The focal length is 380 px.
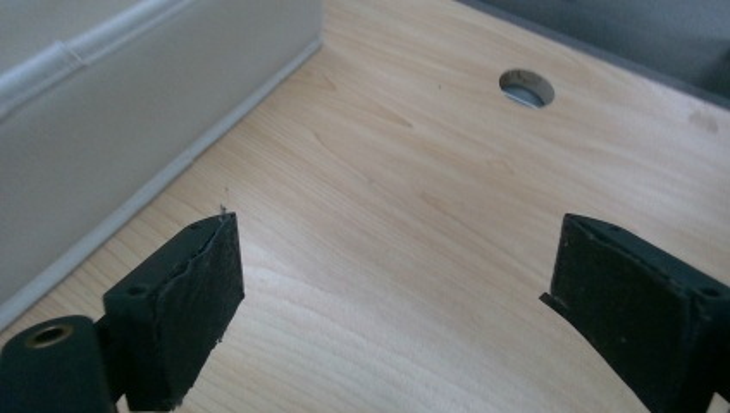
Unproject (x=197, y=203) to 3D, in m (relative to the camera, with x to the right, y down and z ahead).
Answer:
(-0.108, -0.001, 0.241)

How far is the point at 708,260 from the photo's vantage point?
250mm

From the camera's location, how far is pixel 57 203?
185 mm

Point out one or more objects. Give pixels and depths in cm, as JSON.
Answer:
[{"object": "bin wall", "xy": [129, 136], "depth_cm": 20.2}]

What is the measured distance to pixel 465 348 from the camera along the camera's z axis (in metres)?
0.210

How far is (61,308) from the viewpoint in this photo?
0.653 ft

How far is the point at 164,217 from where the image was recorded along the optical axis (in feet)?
0.766

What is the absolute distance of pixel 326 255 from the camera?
232 mm

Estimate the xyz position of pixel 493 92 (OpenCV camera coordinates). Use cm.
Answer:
(11.1, -9.8, 32.0)

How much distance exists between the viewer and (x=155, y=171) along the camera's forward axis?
23.0 centimetres

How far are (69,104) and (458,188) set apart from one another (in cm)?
22.5

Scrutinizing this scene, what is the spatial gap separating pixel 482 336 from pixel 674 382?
0.517ft

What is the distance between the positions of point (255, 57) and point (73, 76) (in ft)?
0.393

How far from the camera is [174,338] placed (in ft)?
0.213

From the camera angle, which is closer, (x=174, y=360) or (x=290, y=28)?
(x=174, y=360)

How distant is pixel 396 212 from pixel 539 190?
0.357 ft

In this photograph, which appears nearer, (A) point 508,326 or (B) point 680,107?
(A) point 508,326

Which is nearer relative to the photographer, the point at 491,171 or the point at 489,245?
the point at 489,245
